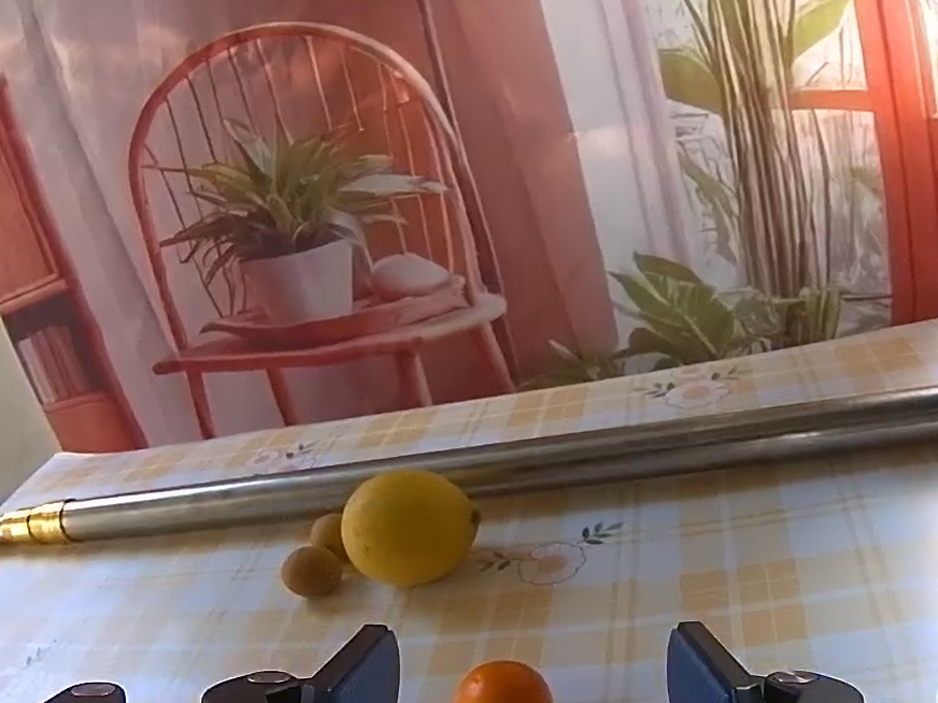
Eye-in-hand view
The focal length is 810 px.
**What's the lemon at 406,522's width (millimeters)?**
60

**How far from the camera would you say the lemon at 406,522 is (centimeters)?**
35.6

